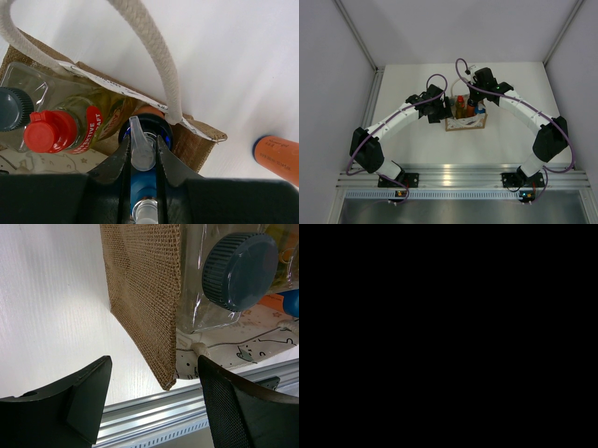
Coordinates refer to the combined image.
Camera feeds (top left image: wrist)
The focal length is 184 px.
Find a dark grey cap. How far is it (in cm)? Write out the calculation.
Position in the image: (9, 109)
Opposite edges: (17, 88), (17, 129)
Apparent size = 129 − 88 = 41 px
Real size ≈ 3.2 cm
Distance from the camera = focal length × real size ÷ apparent size = 184 × 3.2 ÷ 41 = 14.4 cm
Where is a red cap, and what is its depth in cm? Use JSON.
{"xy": [49, 131], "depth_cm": 11.3}
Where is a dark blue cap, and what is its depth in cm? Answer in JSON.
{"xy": [161, 124], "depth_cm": 17.9}
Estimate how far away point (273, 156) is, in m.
0.264
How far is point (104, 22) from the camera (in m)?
0.305
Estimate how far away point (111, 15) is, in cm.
30.4
